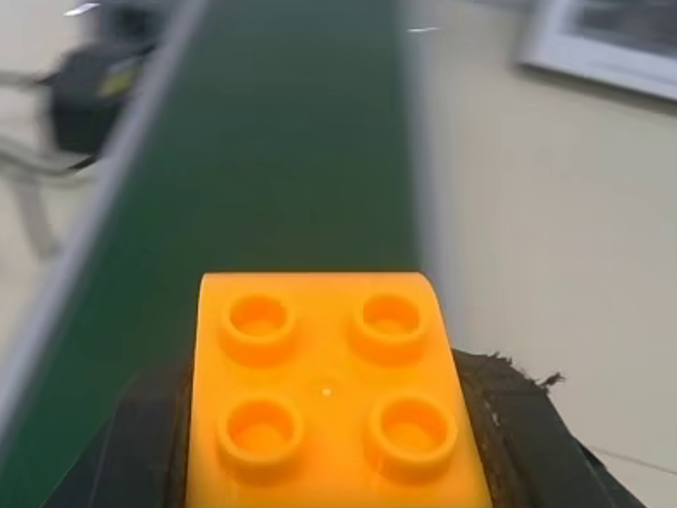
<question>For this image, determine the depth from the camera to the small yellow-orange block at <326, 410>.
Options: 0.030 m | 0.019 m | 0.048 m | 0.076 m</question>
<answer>0.076 m</answer>
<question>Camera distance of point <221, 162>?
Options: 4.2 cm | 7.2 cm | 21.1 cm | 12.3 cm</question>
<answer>21.1 cm</answer>
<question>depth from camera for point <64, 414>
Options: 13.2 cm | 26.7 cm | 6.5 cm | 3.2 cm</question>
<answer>13.2 cm</answer>
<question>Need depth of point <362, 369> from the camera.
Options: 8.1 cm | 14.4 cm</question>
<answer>8.1 cm</answer>
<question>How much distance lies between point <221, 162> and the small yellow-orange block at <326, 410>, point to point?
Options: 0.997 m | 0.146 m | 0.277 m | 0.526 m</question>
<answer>0.146 m</answer>
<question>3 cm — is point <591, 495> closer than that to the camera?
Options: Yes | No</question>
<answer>No</answer>
